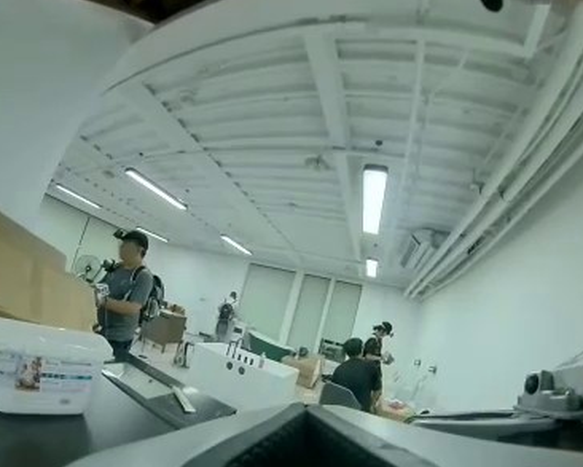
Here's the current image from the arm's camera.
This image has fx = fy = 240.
In this picture, how far from the camera is the spot at pixel column 357, row 303, in m? Answer: About 4.24 meters
What's the 3D distance the spot at pixel column 203, row 88 to the spot at pixel column 493, row 407, in m? Answer: About 3.58 meters
What depth does the camera see the spot at pixel column 475, row 182 at, in m? Answer: About 1.58 meters
How much extra distance from the camera does the spot at pixel column 462, row 335 have compared with the spot at pixel column 203, row 88, in m? Answer: About 0.39 meters
Work out how far the spot at pixel column 462, row 330 is from the camera's viewpoint. Give it in m. Answer: About 2.38 meters
I want to know how far the spot at pixel column 493, row 407 is from the camera. Give it in m. Answer: About 1.25 meters
